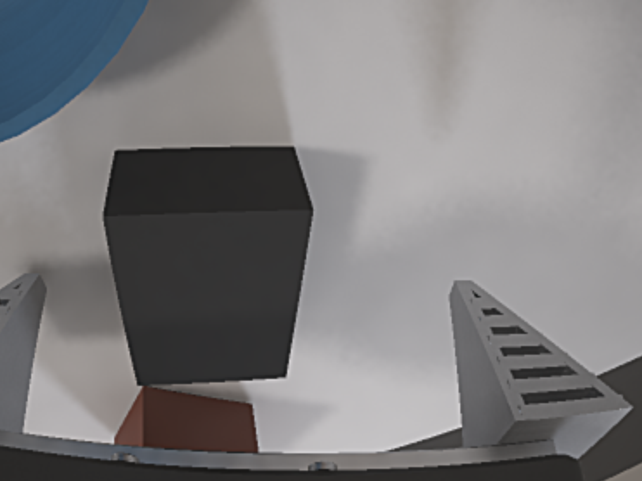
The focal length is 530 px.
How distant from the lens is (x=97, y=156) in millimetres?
103

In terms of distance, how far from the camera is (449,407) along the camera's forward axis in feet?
0.699

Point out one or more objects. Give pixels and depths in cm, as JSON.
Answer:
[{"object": "block", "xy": [208, 260], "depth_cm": 9.9}]

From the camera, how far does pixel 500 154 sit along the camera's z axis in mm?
125

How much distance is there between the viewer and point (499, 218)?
0.459 ft

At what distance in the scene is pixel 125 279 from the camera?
3.87 inches

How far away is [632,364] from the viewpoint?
215.2 centimetres

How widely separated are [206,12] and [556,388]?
96 mm

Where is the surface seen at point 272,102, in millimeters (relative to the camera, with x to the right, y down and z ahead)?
(-10, -28, 104)

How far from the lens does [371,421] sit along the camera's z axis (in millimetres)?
206

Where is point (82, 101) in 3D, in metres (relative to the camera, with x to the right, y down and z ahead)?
(-0.046, -0.027, 0.094)

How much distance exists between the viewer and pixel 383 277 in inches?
5.76
